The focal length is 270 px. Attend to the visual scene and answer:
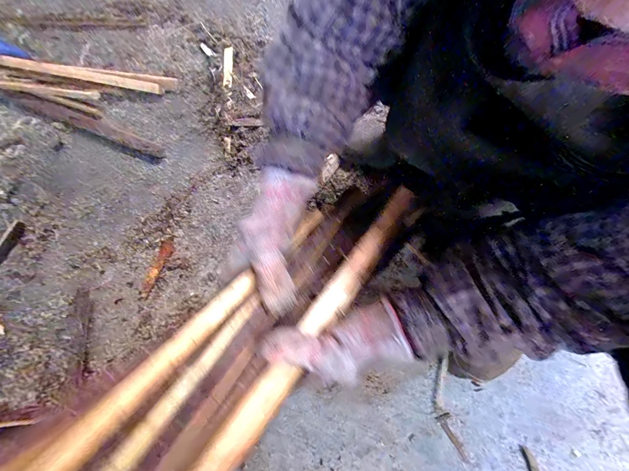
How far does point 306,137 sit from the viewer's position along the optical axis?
0.261 metres

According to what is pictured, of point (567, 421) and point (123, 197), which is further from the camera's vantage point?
point (123, 197)

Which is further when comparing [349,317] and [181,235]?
[181,235]

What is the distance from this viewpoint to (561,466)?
35.7 cm

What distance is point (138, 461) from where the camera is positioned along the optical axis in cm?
17.7

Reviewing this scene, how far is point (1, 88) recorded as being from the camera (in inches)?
20.91

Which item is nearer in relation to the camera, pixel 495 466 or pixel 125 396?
pixel 125 396

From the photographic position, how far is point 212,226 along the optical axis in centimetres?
46.6

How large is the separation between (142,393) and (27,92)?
2.213 feet

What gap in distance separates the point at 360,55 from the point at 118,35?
2.157 ft

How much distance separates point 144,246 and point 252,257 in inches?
12.23

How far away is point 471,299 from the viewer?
0.228m

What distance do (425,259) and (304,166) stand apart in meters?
0.151

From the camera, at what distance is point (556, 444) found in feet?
1.200

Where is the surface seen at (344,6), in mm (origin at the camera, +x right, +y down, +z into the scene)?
(24, -182, 217)

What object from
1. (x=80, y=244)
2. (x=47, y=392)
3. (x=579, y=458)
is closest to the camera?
(x=579, y=458)

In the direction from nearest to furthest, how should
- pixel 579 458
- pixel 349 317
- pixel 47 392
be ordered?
pixel 349 317 < pixel 579 458 < pixel 47 392

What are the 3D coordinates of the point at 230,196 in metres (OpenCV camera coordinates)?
(-0.147, -0.067, 0.477)

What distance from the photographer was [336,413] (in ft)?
1.235

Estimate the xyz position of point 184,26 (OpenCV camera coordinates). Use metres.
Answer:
(-0.287, -0.461, 0.602)

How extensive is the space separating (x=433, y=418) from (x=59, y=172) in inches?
29.39

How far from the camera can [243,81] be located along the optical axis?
537 mm

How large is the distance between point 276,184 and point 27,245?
19.64 inches
